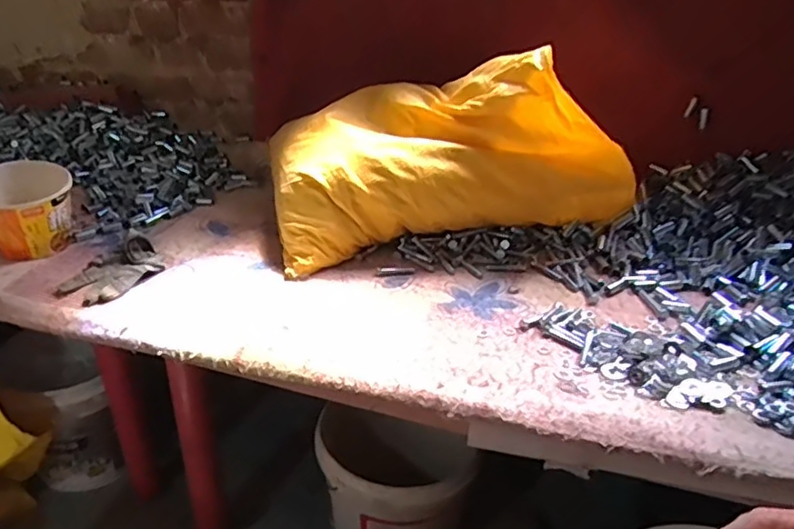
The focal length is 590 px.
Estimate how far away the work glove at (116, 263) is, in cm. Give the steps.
Opposite edges: (57, 297), (147, 237)
Actual size ≈ 16.4 cm
Apparent size = √((147 − 57)² + (297 − 237)²) = 108 px
Depth = focal length × actual size / apparent size = 590 × 16.4 / 108 = 89.6 cm
